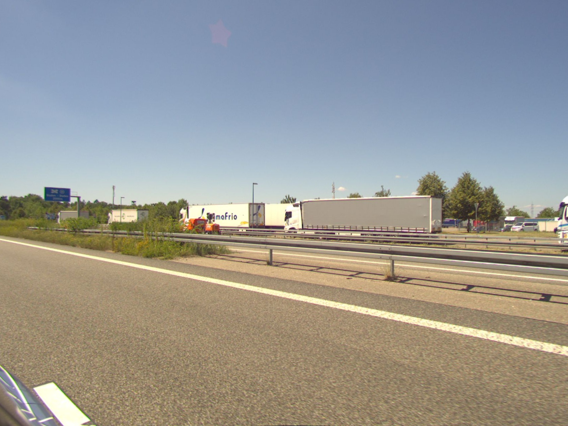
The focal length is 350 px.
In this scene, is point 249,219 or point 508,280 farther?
point 249,219

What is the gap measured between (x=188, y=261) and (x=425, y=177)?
3746 cm

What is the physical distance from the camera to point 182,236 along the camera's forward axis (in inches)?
531

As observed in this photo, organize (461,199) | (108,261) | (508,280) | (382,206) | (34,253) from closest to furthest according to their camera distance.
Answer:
1. (508,280)
2. (108,261)
3. (34,253)
4. (382,206)
5. (461,199)

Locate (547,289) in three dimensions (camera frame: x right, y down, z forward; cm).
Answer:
(519, 147, 677)

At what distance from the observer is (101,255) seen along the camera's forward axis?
542 inches

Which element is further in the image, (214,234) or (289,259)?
(214,234)

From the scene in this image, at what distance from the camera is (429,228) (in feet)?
93.1

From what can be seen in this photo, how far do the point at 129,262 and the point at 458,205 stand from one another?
44602mm

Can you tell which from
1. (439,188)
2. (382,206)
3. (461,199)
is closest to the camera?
(382,206)

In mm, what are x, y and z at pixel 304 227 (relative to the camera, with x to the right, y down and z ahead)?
(2176, 1434, 37460)

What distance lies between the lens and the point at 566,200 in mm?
22348

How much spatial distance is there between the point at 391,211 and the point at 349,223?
14.7 ft

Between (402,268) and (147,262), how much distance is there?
7922 mm

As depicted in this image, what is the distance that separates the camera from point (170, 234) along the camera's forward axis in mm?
14164

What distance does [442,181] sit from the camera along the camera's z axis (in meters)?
42.1

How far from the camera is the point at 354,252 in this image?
8.29 metres

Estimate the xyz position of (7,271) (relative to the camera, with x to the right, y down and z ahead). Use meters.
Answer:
(-7.73, 1.58, 10.27)

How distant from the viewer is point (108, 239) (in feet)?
56.8

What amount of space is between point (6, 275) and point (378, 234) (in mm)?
24060

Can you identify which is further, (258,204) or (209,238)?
(258,204)

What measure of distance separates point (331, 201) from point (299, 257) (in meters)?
22.5

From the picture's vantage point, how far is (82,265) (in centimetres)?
1123
